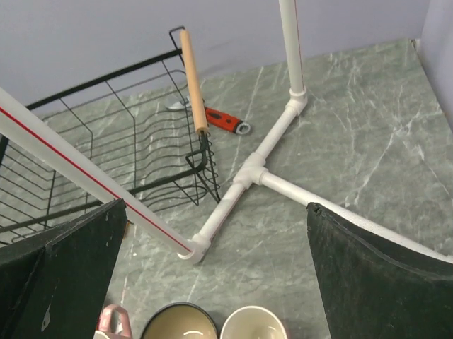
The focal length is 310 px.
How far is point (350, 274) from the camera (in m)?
0.094
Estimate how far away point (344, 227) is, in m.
0.107
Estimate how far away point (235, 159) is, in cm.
63.3
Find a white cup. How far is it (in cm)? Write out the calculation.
Position in the image: (252, 323)
Opposite edges: (225, 322), (280, 322)
Apparent size = 280 - 225 = 55 px
True size ≈ 6.8 cm
Distance = focal length * true size / apparent size = 310 * 6.8 / 55 = 38.3 cm
